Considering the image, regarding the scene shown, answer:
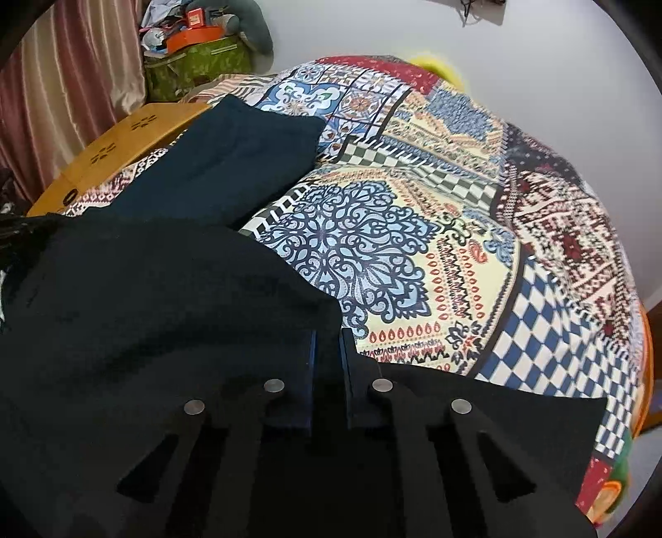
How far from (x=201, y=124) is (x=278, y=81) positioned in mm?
188

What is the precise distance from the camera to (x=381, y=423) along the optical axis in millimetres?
64

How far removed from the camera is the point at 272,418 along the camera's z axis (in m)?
0.07

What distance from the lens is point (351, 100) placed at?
32.8cm

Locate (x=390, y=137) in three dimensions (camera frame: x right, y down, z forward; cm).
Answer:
(9.1, -18.5, 30.1)

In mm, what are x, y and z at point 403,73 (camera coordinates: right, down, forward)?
(149, -373, 347)

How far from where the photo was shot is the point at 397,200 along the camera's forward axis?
0.569 feet

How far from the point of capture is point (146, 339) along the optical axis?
4.23 inches

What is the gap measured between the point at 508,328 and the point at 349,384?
0.419 feet

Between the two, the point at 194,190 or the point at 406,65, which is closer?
the point at 194,190

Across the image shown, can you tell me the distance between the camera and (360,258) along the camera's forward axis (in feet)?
0.49

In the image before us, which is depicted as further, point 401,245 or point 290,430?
point 401,245

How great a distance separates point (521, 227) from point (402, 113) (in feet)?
0.76

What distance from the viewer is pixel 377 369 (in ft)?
0.29

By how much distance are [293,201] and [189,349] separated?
5.15 inches

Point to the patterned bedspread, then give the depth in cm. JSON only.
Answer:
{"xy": [475, 248], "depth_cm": 15.4}

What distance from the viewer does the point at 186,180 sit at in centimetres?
25.0

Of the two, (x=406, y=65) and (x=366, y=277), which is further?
(x=406, y=65)
